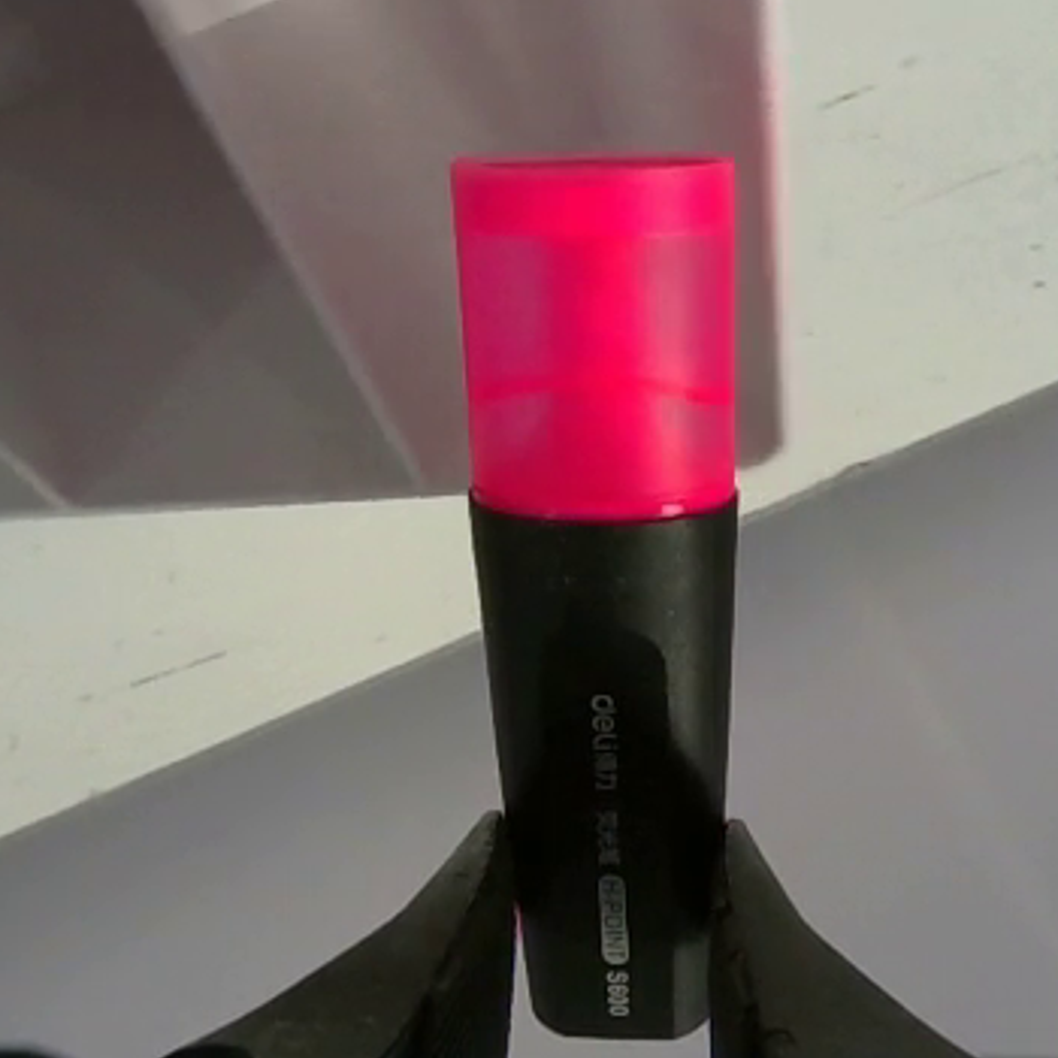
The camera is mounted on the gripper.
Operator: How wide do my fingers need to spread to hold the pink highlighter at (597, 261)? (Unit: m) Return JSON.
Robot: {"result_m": 0.025}
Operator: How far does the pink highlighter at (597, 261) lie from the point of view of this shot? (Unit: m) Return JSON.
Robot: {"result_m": 0.098}
